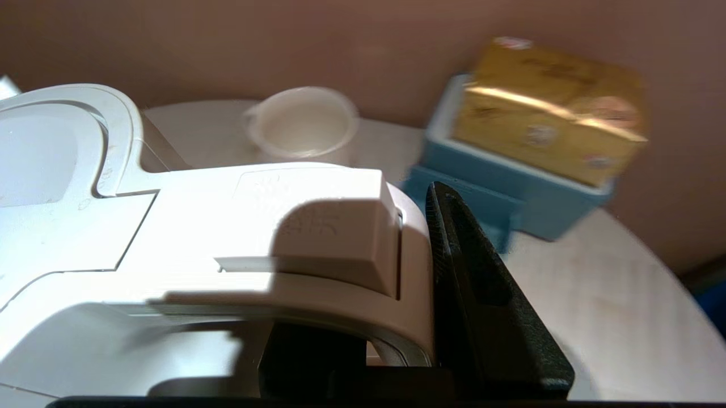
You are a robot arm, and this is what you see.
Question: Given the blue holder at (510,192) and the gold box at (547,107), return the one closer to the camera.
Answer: The gold box.

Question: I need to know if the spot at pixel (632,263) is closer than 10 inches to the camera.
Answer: No.

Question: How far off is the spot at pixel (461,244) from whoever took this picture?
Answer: 3.4 inches.

